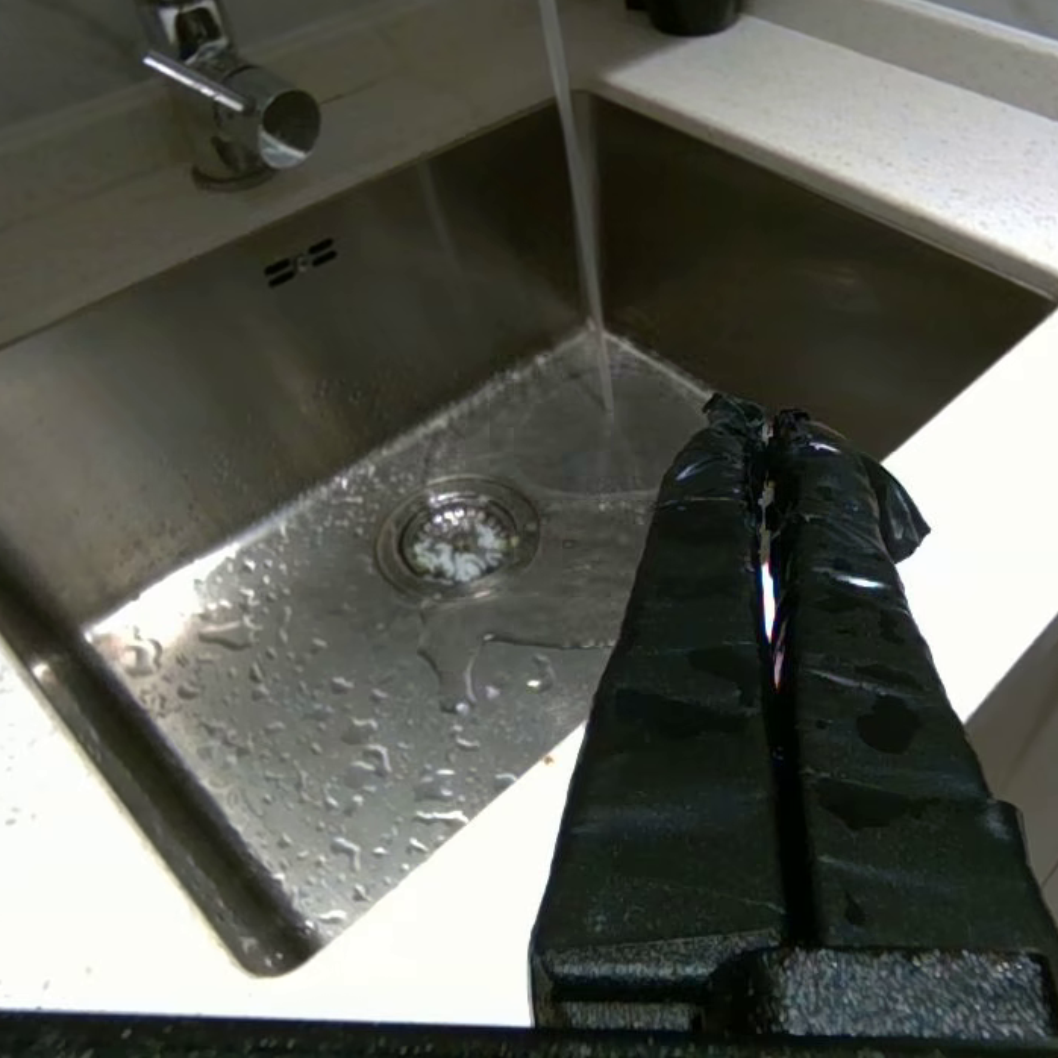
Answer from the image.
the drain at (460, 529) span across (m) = 0.111
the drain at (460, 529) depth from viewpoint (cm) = 70.2
